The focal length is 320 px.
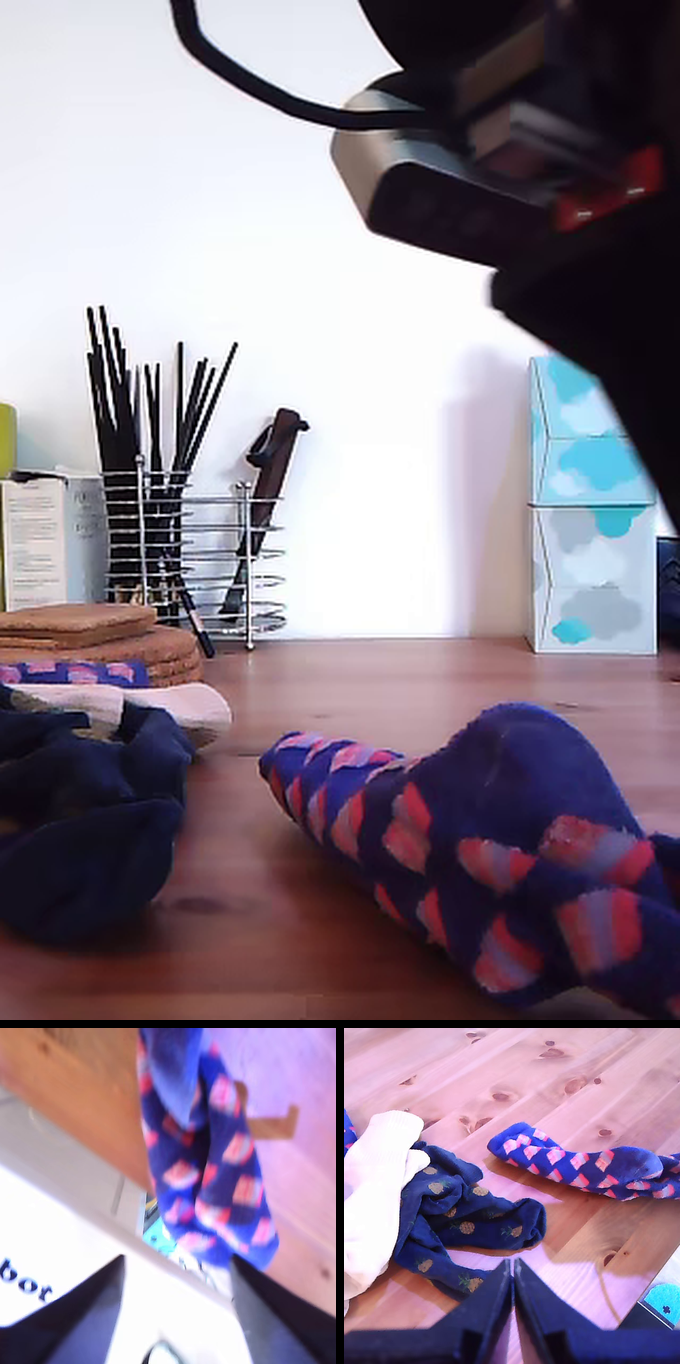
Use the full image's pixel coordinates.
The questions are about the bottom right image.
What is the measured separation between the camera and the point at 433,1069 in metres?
0.475

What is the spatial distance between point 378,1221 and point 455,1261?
88 millimetres

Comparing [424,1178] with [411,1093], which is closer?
[424,1178]

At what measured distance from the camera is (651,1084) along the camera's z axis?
1.591 ft

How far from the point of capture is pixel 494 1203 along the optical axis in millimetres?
313

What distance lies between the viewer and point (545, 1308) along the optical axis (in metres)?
0.089

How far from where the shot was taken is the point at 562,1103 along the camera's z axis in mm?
452

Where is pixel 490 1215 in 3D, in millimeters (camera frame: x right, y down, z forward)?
(-22, 20, 321)

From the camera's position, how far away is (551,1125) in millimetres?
430

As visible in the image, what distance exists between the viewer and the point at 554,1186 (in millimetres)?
379

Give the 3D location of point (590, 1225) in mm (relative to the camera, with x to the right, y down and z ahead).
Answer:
(87, 33, 355)

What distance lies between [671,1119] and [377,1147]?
1.265ft

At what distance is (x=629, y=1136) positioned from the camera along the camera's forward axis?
0.428 metres

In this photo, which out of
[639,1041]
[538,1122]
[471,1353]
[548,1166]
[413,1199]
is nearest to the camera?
[471,1353]

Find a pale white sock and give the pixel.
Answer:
[372,1203]

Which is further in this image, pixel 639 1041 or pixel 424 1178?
pixel 639 1041

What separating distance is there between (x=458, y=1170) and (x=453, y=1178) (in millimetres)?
13

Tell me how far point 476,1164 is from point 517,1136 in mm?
61
